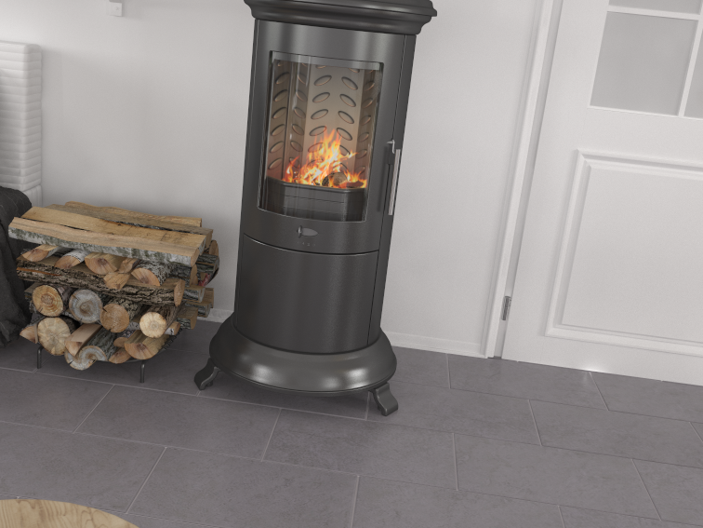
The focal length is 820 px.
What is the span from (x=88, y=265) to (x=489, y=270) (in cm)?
134

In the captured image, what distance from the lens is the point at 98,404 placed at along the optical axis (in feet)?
7.59

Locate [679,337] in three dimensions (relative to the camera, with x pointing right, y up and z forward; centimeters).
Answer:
(113, -25, 289)

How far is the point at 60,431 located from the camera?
7.04 feet

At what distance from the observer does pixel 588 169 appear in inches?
109

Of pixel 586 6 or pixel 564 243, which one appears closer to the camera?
pixel 586 6

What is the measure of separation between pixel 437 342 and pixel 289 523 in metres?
1.22

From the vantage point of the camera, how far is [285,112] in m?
2.20

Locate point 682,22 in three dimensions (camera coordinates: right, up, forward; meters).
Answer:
(1.04, 0.76, 2.63)

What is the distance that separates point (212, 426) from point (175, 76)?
1220 millimetres

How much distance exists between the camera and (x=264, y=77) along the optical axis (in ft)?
7.32

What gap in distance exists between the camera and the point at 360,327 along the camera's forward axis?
2421mm

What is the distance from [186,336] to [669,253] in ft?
5.47

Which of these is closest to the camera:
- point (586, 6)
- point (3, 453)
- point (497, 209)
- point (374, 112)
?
point (3, 453)

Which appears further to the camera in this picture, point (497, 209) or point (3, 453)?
point (497, 209)

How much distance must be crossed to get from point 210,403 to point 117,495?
0.52m

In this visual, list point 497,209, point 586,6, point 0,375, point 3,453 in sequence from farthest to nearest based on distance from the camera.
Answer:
point 497,209 > point 586,6 > point 0,375 > point 3,453

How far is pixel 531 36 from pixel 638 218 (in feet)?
2.31

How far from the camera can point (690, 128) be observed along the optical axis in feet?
8.85

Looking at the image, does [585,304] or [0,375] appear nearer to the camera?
[0,375]

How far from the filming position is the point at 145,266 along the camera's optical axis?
2.34 m

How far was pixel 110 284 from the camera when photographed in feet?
7.51

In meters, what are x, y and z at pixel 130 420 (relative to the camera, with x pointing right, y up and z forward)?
(-0.60, -0.43, 2.24)
